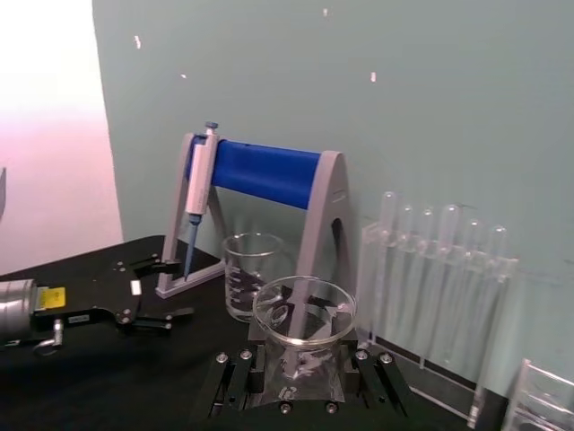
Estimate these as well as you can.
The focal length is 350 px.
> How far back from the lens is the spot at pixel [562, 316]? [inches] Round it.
14 in
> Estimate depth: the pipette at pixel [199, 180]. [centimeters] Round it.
52 cm
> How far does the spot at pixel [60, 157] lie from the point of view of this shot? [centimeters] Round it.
89 cm
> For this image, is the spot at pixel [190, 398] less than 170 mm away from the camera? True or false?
false
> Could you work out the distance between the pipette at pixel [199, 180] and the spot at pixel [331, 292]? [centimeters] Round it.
39 cm
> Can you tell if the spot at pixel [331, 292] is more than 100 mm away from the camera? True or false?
true
